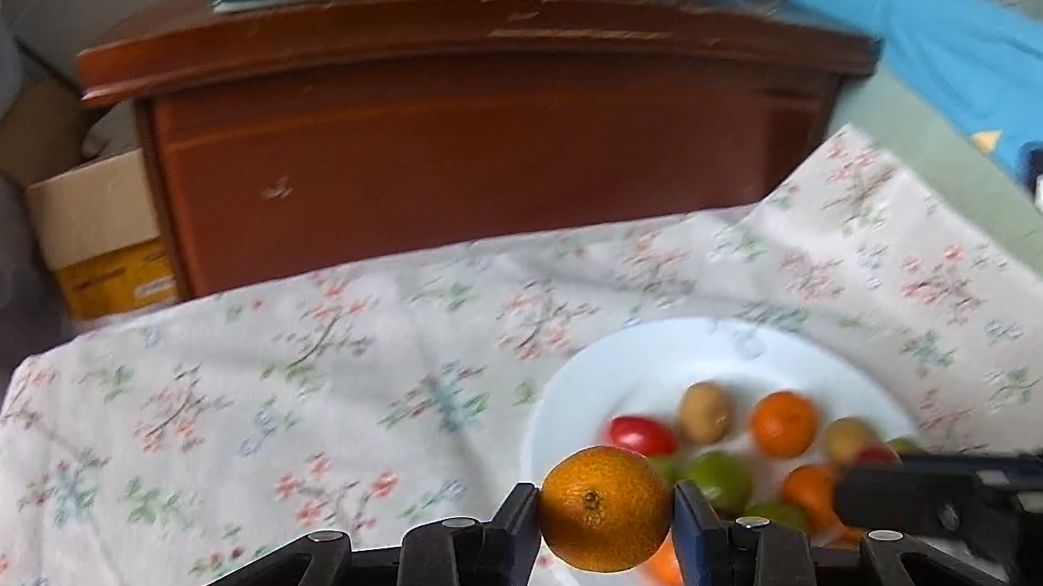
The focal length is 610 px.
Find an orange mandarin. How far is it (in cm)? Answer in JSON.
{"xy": [604, 507], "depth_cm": 13.6}
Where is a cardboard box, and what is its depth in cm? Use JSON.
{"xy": [92, 226], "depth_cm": 32.0}
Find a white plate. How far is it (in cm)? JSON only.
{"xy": [600, 374], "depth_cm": 29.7}
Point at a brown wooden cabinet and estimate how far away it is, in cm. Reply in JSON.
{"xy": [478, 144], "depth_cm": 31.8}
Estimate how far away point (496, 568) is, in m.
0.10
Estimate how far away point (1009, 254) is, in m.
0.31
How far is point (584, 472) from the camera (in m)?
0.14
